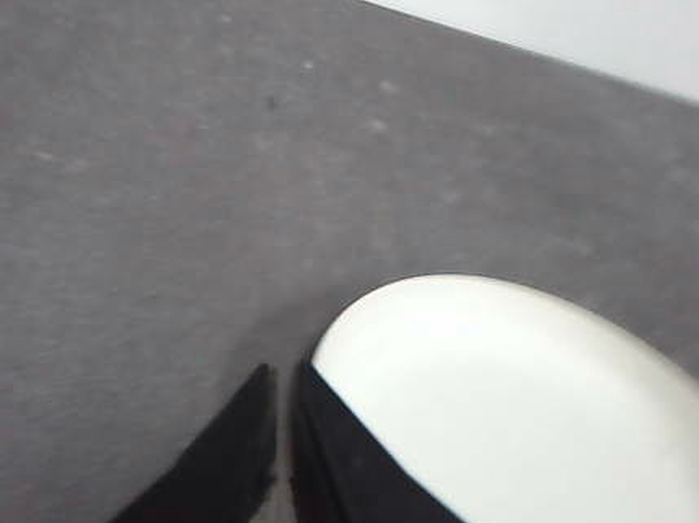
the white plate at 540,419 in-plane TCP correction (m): 0.11 right; 0.13 down
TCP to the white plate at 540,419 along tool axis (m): 0.16
